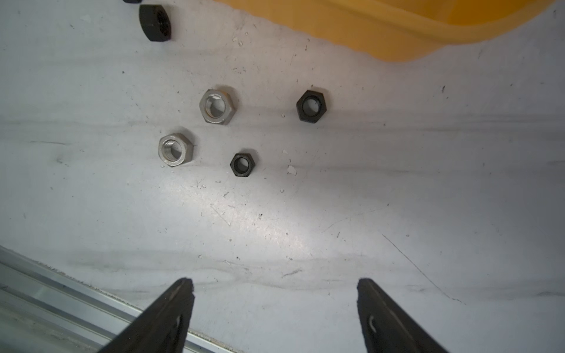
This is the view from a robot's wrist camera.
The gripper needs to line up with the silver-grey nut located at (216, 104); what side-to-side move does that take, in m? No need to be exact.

0.05 meters left

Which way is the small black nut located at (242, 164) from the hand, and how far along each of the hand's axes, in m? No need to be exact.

0.03 meters left; 0.02 meters up; 0.09 meters forward

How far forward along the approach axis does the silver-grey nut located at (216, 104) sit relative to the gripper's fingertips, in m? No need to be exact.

0.10 meters

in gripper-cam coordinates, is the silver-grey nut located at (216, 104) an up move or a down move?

Up

